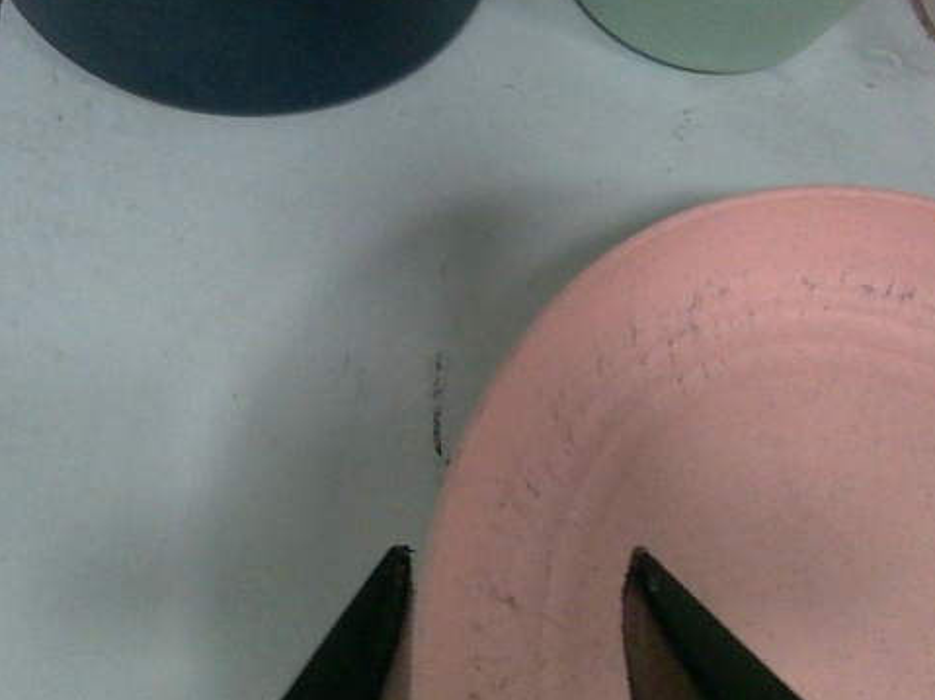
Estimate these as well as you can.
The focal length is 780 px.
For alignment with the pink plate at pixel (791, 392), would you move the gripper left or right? Right
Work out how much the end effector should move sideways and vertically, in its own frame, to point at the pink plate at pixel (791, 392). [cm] Right 8.5cm / down 3.3cm
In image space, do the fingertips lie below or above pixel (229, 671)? Above
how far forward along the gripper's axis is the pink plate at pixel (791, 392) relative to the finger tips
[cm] Roughly 9.8cm
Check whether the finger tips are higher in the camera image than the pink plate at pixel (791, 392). No
